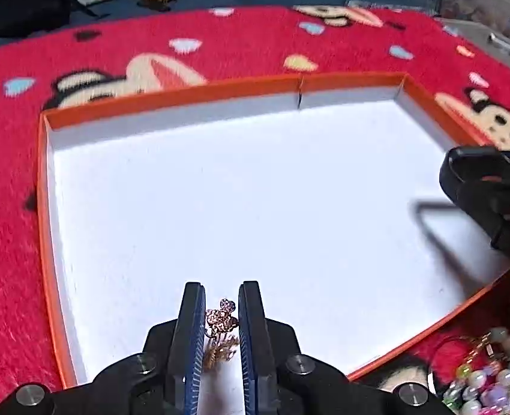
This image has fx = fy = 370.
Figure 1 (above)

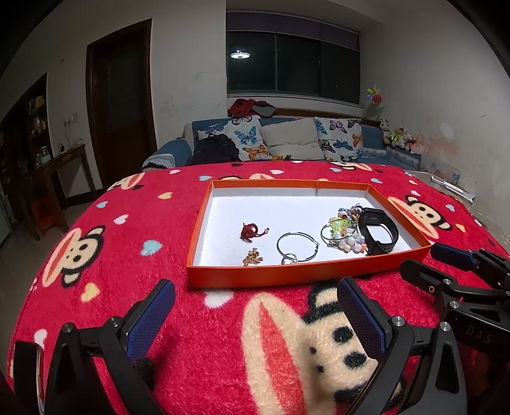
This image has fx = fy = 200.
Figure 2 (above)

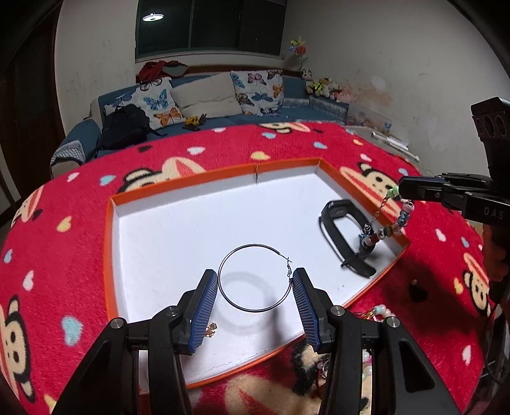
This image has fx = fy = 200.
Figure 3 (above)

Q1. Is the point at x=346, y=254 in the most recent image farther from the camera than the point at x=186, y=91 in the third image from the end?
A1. No.

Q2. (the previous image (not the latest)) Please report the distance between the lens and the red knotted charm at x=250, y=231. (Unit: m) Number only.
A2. 0.23

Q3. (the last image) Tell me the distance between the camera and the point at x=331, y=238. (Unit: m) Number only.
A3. 0.21

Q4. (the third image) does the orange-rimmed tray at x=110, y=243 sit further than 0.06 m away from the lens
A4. Yes.

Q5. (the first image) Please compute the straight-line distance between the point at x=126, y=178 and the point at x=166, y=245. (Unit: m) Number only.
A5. 0.05

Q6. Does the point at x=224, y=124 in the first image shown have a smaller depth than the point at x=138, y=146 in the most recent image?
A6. Yes.

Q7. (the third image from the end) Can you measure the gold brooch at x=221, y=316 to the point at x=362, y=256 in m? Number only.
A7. 0.09

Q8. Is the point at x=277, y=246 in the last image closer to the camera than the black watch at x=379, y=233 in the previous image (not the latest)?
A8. Yes.

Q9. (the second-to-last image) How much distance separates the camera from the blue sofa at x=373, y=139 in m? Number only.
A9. 1.87

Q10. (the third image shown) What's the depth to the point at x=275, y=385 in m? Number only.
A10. 0.10

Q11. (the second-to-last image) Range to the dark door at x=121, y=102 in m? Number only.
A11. 1.54

